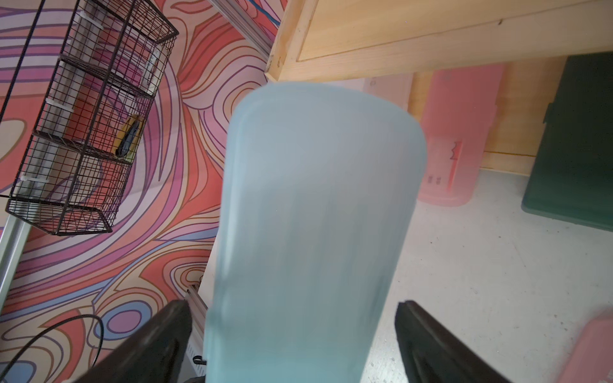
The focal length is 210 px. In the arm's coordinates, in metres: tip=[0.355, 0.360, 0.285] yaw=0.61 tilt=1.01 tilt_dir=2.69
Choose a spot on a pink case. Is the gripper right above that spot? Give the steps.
Pink case: pixel (460, 104)
Going straight down, the gripper lands at: (417, 291)
Gap right in the picture ≈ 0.097 m
Gap up in the picture ≈ 0.213 m
Picture right, in the arm's axes = (cos(yaw), sin(yaw)) = (cos(0.61), sin(0.61)) = (0.820, 0.573)
Picture up, in the arm's axes = (-sin(yaw), cos(yaw)) = (-0.573, 0.820)
Move = gap right × picture right + gap up × picture up = 0.097 × (0.820, 0.573) + 0.213 × (-0.573, 0.820) = (-0.043, 0.230) m
New position = tip + move = (0.355, 0.360) + (-0.043, 0.230) = (0.312, 0.590) m
Length of the move = √((-0.043)² + 0.230²) = 0.234 m
Lined up (within 0.02 m)? 0.234 ≥ 0.02, so no
